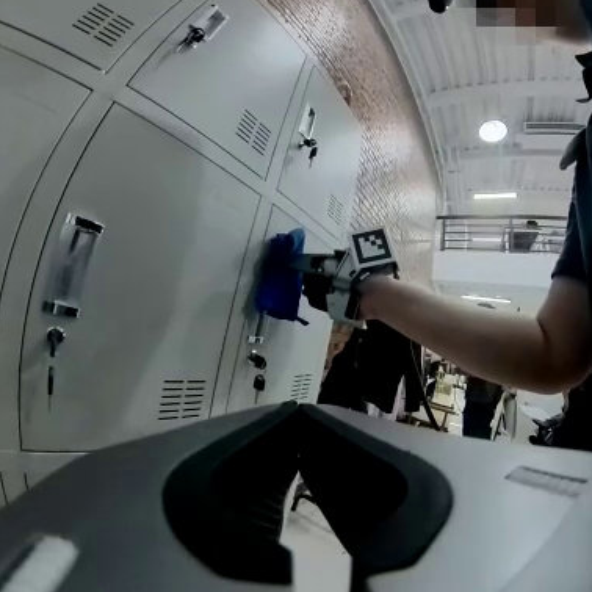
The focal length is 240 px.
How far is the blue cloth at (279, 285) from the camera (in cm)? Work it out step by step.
True span: about 14.7 cm
Edge pixels: (279, 234), (280, 318)
Apparent span = sqrt((280 - 279)^2 + (318 - 234)^2) = 84 px
Depth = focal length * true span / apparent span = 240 * 14.7 / 84 = 42.0 cm
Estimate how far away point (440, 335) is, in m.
0.32
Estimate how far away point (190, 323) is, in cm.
31.1
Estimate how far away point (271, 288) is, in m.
0.41
